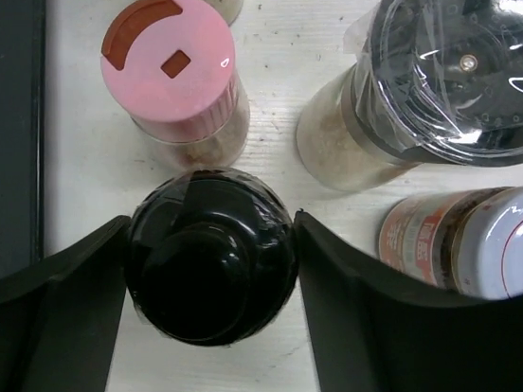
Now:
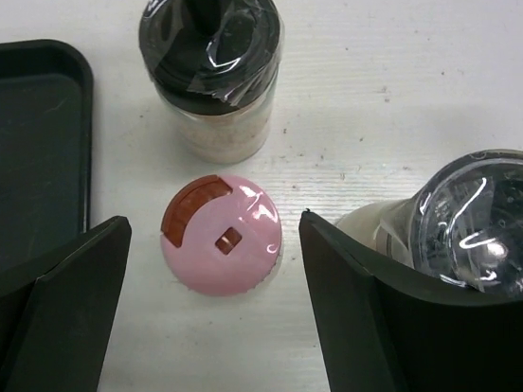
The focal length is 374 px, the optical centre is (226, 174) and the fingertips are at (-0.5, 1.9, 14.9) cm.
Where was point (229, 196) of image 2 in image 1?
[178, 16]
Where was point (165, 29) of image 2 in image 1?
out of view
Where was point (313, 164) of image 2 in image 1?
[288, 43]
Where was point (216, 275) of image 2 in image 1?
[162, 100]
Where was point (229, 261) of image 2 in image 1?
[176, 86]
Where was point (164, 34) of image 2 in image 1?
out of view
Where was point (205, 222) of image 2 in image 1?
[150, 43]
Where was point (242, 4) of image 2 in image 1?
out of view
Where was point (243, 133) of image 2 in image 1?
out of view
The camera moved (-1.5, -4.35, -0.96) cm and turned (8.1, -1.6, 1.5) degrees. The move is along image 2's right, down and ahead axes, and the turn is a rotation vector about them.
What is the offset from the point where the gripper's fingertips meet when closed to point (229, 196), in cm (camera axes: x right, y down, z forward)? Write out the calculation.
Match in image 1: (178, 16)
Lens distortion: small
With the camera's turn undone = (178, 16) rotated by (-8.1, 1.6, -1.5) degrees = (187, 77)
Parallax in y = 77 - 196 = -119 px
Pixels from centre = 77 - 174 = -97 px
Depth = (focal length * move down - pixels from centre * move ahead) / parallax = (374 * (-4.35) - (-97) * (-0.96)) / (-119) = (-1626.9 - 93.12) / (-119) = -1720.02 / (-119) = 14.5 cm
Right of the camera = (x - centre x) * depth / focal length = (229 - 226) * 14.5 / 374 = 0.1 cm
Down from the camera = (y - centre y) * depth / focal length = (196 - 174) * 14.5 / 374 = 0.9 cm
Offset = (right, down, depth) - fingertips = (0.1, 0.9, 14.5) - (-0.5, 1.9, 14.9) = (0.6, -1.0, -0.4) cm
Between the fingers? maybe
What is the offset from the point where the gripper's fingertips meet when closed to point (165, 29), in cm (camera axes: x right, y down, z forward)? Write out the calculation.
Match in image 1: out of view, so can't triangulate
Depth ≈ 16.0 cm
Right of the camera = (x - centre x) * depth / focal length = (165 - 226) * 16.0 / 374 = -2.6 cm
Down from the camera = (y - centre y) * depth / focal length = (29 - 174) * 16.0 / 374 = -6.2 cm
Offset = (right, down, depth) - fingertips = (-2.6, -6.2, 16.0) - (-0.5, 1.9, 14.9) = (-2.1, -8.1, 1.1) cm
Between the fingers? no
